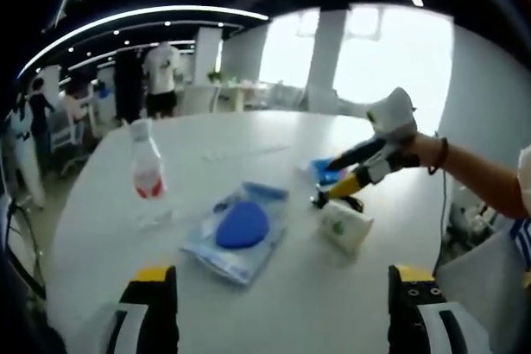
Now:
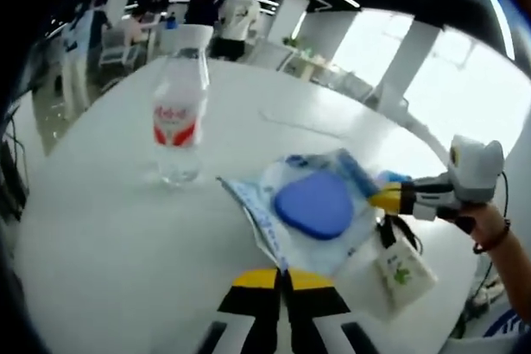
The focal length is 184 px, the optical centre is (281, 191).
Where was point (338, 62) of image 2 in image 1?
[264, 79]
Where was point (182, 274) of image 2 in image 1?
[182, 274]
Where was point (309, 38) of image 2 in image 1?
[232, 65]
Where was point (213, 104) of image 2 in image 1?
[166, 161]
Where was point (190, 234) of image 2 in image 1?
[179, 249]
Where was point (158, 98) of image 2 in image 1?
[133, 171]
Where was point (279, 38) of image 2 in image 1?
[204, 75]
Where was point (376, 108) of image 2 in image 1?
[308, 109]
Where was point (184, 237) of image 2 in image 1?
[176, 252]
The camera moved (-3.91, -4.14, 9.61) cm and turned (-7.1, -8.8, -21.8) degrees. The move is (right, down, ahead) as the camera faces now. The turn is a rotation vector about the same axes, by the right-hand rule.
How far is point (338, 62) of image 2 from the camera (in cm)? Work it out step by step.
In image 1: (264, 79)
Lens distortion: too large to triangulate
Depth ≈ 330.1 cm
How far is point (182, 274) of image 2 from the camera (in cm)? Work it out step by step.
In image 1: (182, 274)
Lens distortion: too large to triangulate
Depth ≈ 13.7 cm
